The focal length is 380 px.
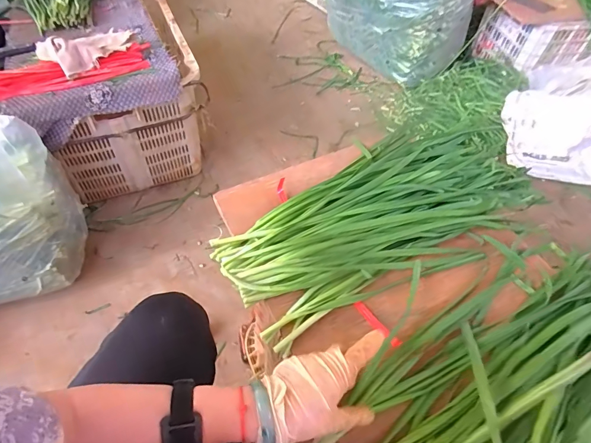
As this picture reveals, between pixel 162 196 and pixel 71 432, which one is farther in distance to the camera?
pixel 162 196

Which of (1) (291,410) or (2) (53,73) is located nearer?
(1) (291,410)

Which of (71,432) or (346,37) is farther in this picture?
(346,37)

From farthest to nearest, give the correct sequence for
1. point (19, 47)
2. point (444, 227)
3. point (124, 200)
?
point (124, 200) > point (19, 47) > point (444, 227)

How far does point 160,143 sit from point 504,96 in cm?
115.0

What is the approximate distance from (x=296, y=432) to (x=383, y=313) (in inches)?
8.42

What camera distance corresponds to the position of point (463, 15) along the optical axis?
134.3 centimetres

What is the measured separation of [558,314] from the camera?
0.514 m

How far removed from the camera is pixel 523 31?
4.571ft

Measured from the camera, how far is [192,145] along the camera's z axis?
108.2cm

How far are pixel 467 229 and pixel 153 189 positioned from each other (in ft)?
2.959

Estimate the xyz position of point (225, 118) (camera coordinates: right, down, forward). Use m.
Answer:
(-0.261, -0.380, 1.372)

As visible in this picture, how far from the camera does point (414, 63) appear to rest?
56.77 inches

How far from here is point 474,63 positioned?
4.871 feet

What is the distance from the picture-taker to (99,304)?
90.7 cm

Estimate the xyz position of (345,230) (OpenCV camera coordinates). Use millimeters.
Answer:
(71, 12, 557)

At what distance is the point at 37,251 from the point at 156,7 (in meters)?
0.879

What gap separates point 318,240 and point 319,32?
1525 mm

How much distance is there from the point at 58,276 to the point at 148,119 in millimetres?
445

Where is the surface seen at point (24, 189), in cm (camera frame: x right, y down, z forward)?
(-56.6, -6.6, 73.3)

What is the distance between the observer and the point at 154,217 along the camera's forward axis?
1.087 metres

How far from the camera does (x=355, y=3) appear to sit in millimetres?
1394

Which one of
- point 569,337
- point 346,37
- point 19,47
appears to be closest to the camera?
point 569,337
